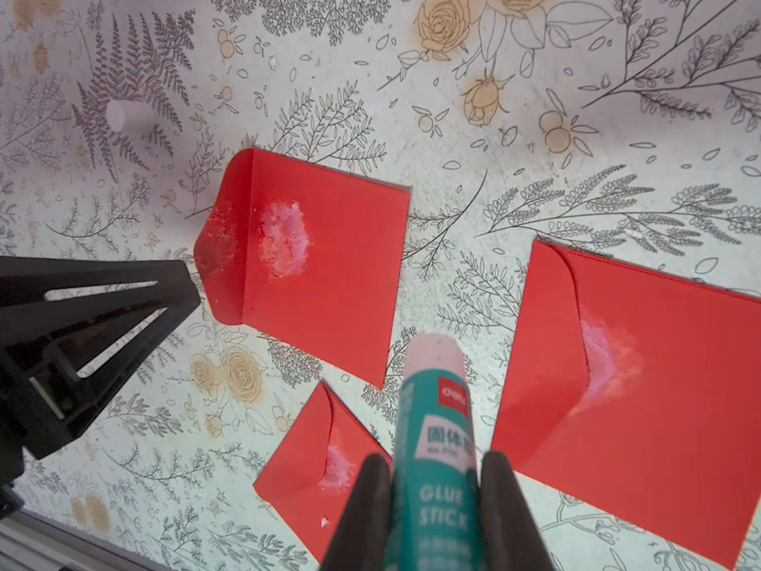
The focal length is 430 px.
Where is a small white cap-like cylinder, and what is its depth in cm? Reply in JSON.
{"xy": [131, 115], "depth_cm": 29.6}
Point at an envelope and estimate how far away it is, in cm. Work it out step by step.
Position in the image: (659, 370)
Edges: (618, 516), (682, 279)
Span in pixels = √((682 - 618)² + (516 - 279)²) = 245 px
Real span ≈ 10.8 cm
Distance from the camera = focal length × real span / span in pixels = 430 × 10.8 / 245 = 19.0 cm
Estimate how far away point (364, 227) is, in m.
0.235
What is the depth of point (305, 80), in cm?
23.5
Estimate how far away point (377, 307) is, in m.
0.239
